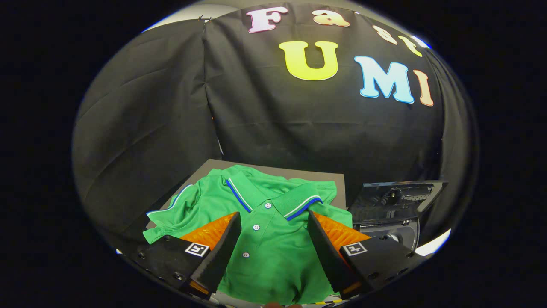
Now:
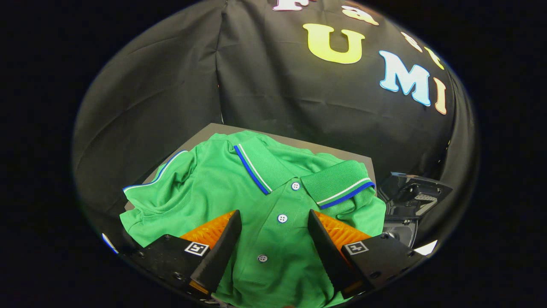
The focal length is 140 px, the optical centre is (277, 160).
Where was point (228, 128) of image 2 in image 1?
[223, 163]
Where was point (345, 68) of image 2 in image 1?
[325, 84]
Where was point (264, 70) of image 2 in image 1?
[251, 100]
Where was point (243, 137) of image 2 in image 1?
[234, 171]
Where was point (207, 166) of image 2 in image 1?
[208, 195]
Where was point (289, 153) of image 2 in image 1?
[267, 181]
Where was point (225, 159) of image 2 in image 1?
[220, 189]
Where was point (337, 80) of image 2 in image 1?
[319, 98]
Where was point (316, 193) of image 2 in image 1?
[282, 209]
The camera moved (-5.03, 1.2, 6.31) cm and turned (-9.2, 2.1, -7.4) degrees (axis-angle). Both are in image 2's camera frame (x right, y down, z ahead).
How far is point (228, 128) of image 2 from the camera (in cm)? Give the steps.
In image 1: (223, 163)
Lens distortion: too large to triangulate
Depth ≈ 33.0 cm
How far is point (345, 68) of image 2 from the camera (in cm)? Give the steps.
In image 1: (325, 84)
Lens distortion: too large to triangulate
Depth ≈ 49.5 cm
